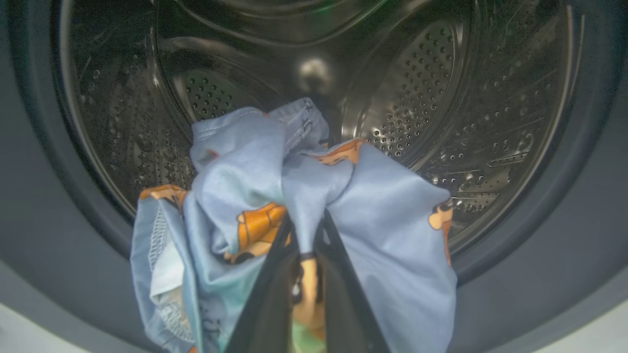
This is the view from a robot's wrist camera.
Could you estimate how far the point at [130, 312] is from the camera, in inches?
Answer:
approx. 5.4 inches
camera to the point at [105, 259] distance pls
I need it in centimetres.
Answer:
approx. 13.8 centimetres
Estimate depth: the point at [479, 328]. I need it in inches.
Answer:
approx. 5.8 inches
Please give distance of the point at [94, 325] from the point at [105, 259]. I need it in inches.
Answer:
approx. 1.4 inches
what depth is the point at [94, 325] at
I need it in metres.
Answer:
approx. 0.117 metres
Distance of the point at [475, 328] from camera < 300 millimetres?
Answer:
yes
